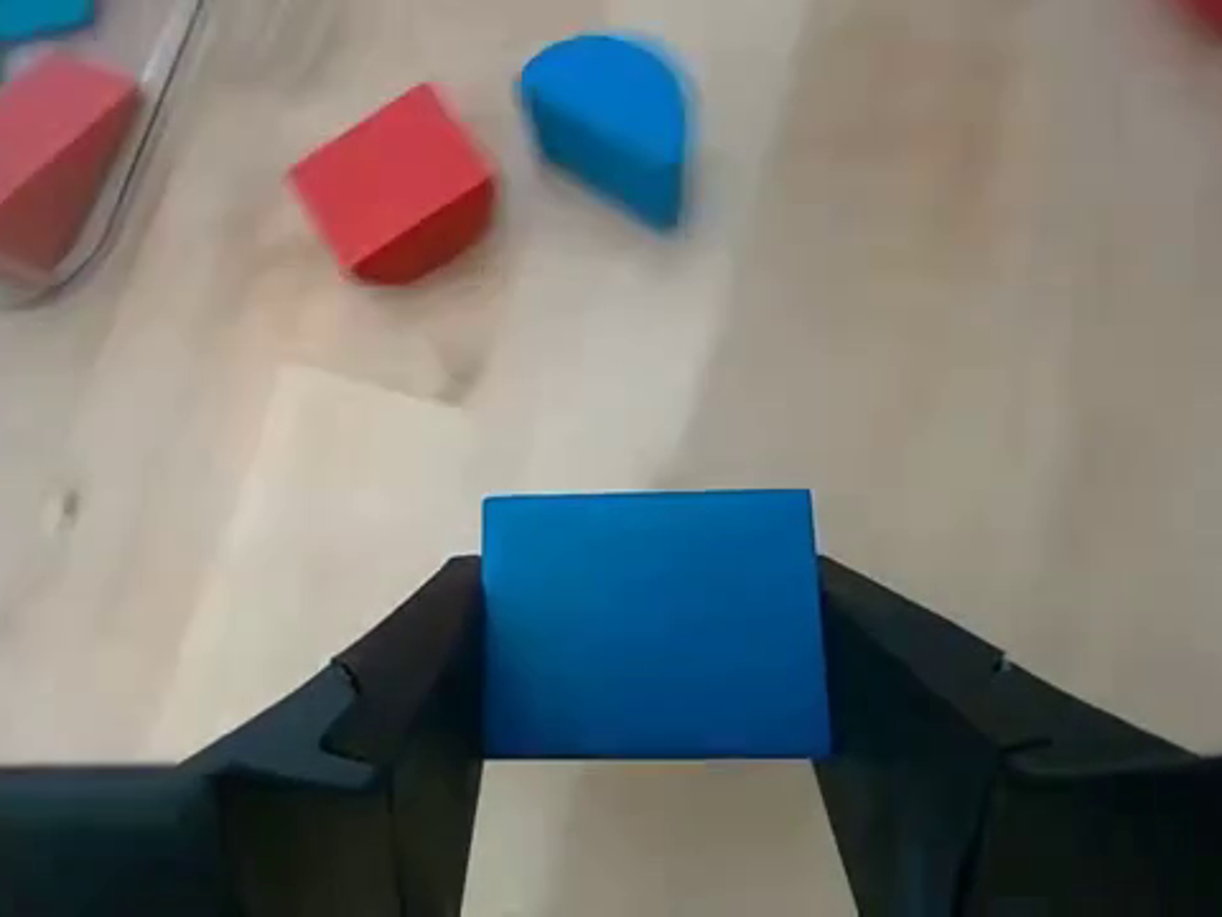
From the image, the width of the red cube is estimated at 37 mm.
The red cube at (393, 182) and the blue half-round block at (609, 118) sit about 47 mm from each other.
